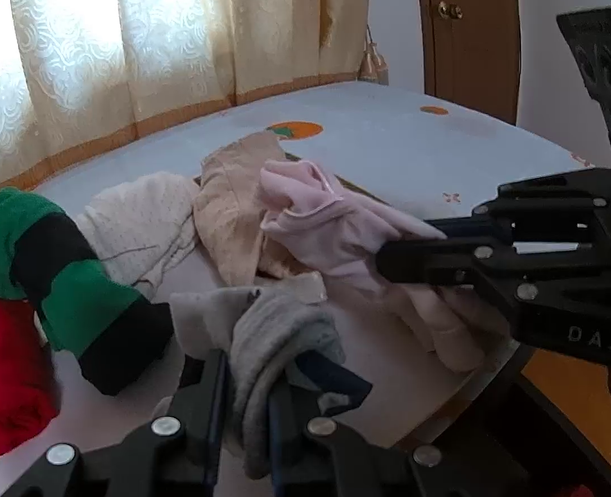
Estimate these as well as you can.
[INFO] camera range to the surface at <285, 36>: 56.2 centimeters
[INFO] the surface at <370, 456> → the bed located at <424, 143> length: 40.5 centimeters
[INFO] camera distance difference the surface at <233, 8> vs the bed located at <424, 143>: 7.6 centimeters
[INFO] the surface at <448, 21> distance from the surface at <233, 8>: 77.1 centimeters
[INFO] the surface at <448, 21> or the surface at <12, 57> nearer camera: the surface at <12, 57>
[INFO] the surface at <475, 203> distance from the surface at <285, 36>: 48.6 centimeters
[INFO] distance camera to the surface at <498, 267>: 10.3 centimeters
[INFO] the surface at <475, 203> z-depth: 28.7 centimeters
